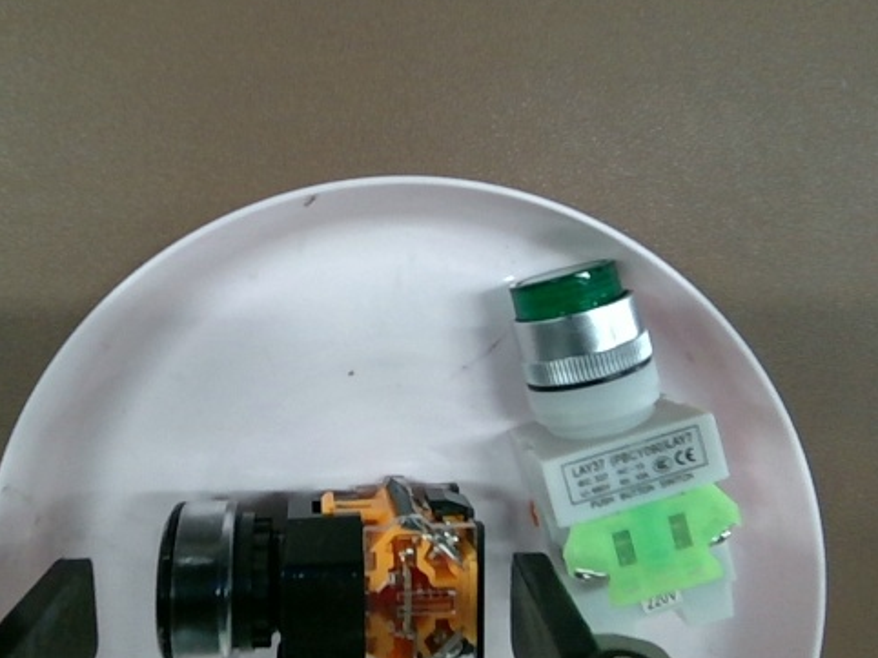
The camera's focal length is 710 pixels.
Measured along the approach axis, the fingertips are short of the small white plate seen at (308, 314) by 0.7 centimeters.
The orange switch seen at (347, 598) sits 2.4 centimeters from the gripper's fingertips.
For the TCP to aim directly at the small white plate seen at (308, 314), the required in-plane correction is 0.0 centimeters to the right and 6.0 centimeters up.
